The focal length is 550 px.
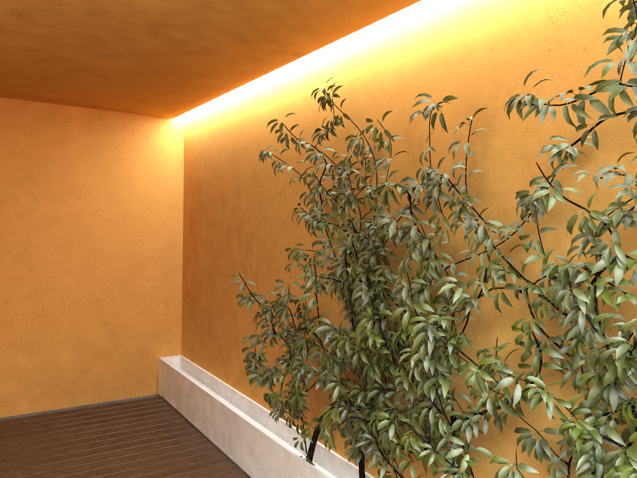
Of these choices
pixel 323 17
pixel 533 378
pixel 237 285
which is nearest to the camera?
pixel 533 378

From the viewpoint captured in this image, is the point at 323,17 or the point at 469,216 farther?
the point at 323,17

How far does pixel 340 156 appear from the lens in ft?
11.6

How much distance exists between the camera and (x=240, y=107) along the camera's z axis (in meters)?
4.83

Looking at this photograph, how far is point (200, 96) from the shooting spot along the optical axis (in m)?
4.93

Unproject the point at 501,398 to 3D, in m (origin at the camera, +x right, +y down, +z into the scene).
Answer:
(0.75, 0.65, 2.25)

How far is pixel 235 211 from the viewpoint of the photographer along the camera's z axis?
16.1 ft

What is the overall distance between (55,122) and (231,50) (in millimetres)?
2682

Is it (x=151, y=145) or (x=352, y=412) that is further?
(x=151, y=145)

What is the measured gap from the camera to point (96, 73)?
4.23 meters

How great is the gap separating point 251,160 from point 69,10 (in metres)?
1.93

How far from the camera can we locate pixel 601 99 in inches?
82.4

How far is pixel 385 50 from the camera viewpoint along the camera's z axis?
10.4ft

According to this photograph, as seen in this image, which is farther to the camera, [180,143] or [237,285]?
[180,143]

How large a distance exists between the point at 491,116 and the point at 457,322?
0.99m

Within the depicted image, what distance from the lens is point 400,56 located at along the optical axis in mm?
3055

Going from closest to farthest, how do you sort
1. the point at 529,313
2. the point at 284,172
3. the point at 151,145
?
the point at 529,313, the point at 284,172, the point at 151,145

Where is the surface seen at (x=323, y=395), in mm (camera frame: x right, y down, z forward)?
(35, 1050, 3702)

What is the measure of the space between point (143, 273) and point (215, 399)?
187 cm

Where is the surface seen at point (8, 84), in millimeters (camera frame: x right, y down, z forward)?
(-2608, -1295, 4639)

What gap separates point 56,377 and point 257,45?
3925 millimetres

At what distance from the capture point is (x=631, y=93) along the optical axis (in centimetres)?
200

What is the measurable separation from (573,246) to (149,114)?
15.8 ft
